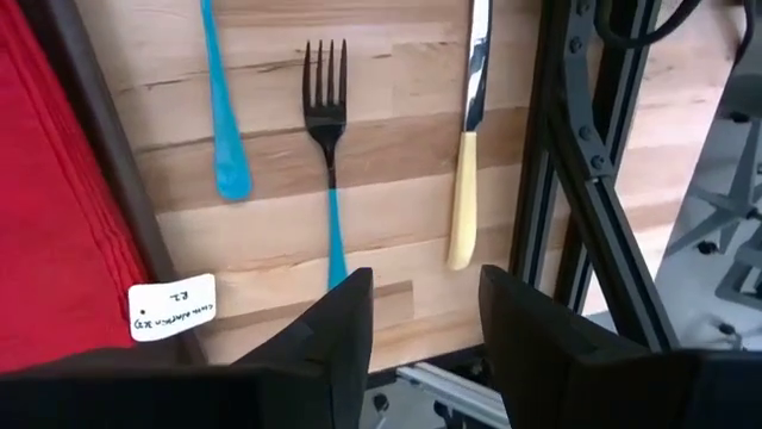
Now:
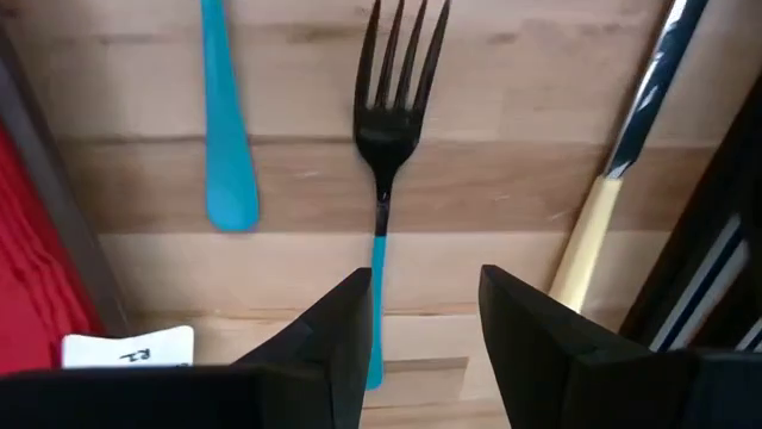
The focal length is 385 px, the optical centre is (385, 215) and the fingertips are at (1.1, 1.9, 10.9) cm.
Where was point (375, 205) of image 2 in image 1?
[326, 170]
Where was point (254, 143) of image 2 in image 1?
[244, 138]
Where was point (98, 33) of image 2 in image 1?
[141, 84]
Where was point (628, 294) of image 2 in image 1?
[508, 214]
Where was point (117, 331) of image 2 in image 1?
[166, 277]
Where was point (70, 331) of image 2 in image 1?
[132, 284]
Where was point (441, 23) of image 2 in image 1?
[343, 52]
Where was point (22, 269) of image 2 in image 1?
[99, 241]
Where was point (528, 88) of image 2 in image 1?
[404, 83]
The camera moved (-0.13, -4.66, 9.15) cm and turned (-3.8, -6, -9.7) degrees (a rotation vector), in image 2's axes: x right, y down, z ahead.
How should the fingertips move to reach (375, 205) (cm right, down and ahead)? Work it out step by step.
Match in image 1: (326, 170)
Lens distortion: small
Corrected for the turn = (326, 170) rotated by (3.8, 6, 9.7) degrees = (377, 139)
Shift in y = 139 - 205 = -66 px
Pixels from centre = 139 - 215 = -76 px
Depth = (focal length * move down - pixels from centre * move ahead) / shift = (385 * (-4.66) - (-76) * 9.15) / (-66) = (-1794.1 - (-695.4)) / (-66) = -1098.7 / (-66) = 16.6 cm
Right of the camera = (x - centre x) * depth / focal length = (375 - 385) * 16.6 / 385 = -0.4 cm
Down from the camera = (y - centre y) * depth / focal length = (205 - 215) * 16.6 / 385 = -0.4 cm
From the fingertips = (right, down, depth) - fingertips = (-0.4, -0.4, 16.6) - (1.1, 1.9, 10.9) = (-1.5, -2.3, 5.7) cm
Between the fingers? no
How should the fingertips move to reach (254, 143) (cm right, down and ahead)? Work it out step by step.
Match in image 1: (244, 138)
Lens distortion: small
Corrected for the turn = (244, 138) rotated by (3.8, 6, 9.7) degrees = (303, 95)
Shift in x = 303 - 254 = 49 px
Pixels from centre = 303 - 385 = -82 px
Depth = (focal length * move right - pixels from centre * move ahead) / shift = (385 * (-0.13) - (-82) * 9.15) / 49 = (-50.05 - (-750.3)) / 49 = 700.25 / 49 = 14.3 cm
Right of the camera = (x - centre x) * depth / focal length = (254 - 385) * 14.3 / 385 = -4.9 cm
Down from the camera = (y - centre y) * depth / focal length = (143 - 215) * 14.3 / 385 = -2.7 cm
From the fingertips = (right, down, depth) - fingertips = (-4.9, -2.7, 14.3) - (1.1, 1.9, 10.9) = (-6.0, -4.6, 3.4) cm
Between the fingers? no
